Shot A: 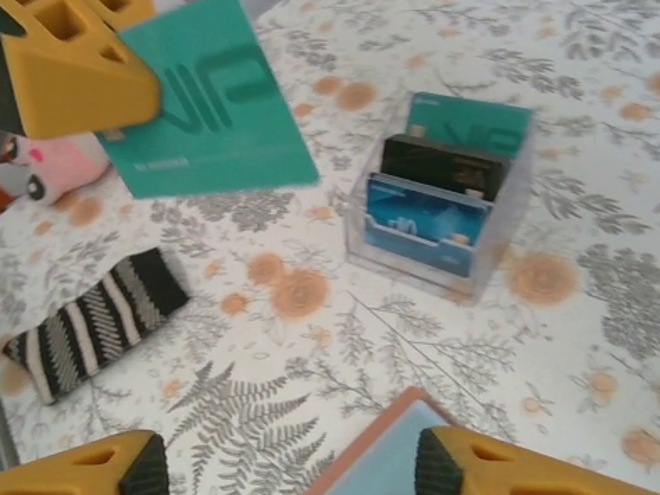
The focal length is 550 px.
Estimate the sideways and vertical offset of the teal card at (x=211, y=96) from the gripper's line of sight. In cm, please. left by 2.2; up by 4.5
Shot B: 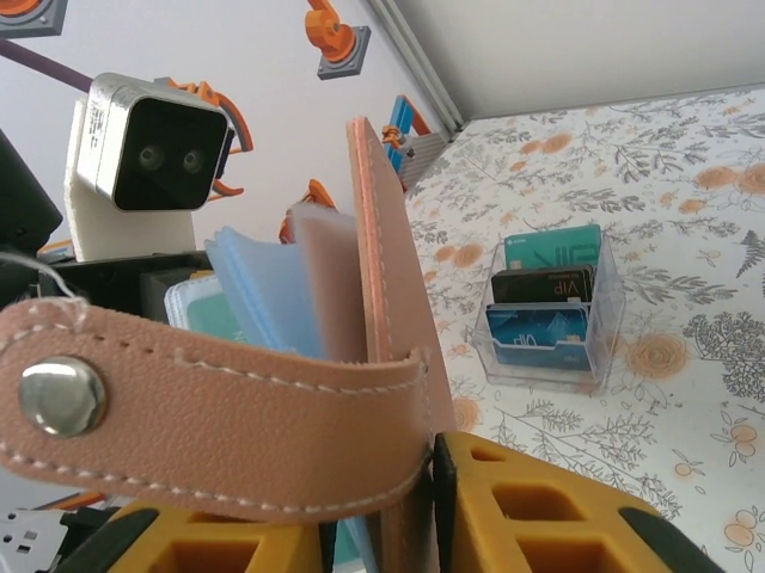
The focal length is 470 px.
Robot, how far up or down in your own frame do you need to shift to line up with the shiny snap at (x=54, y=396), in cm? up by 3.8
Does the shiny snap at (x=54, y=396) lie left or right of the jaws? left
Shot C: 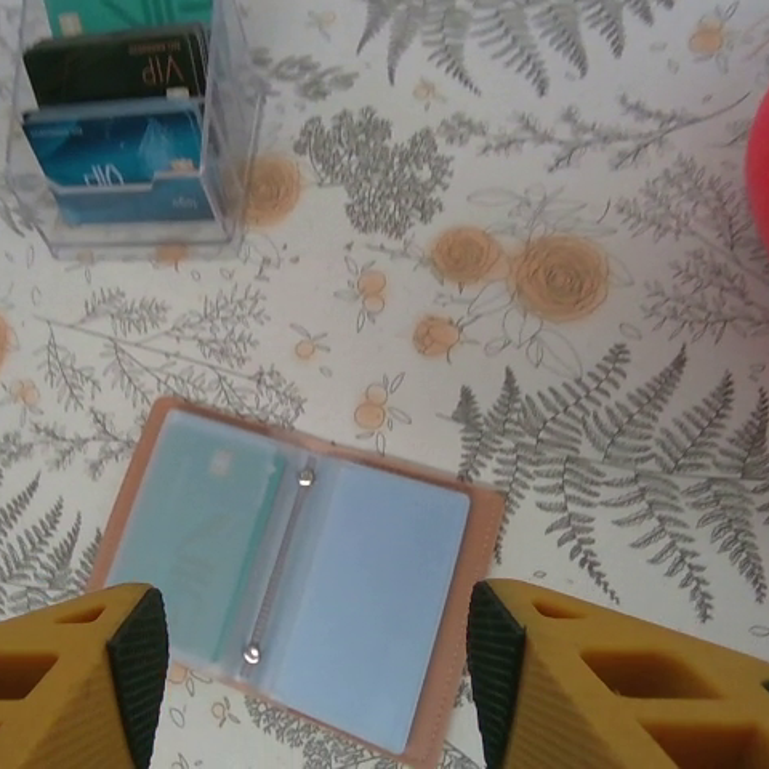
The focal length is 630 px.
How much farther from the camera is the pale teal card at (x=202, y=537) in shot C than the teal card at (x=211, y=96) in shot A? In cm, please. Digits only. 11.5
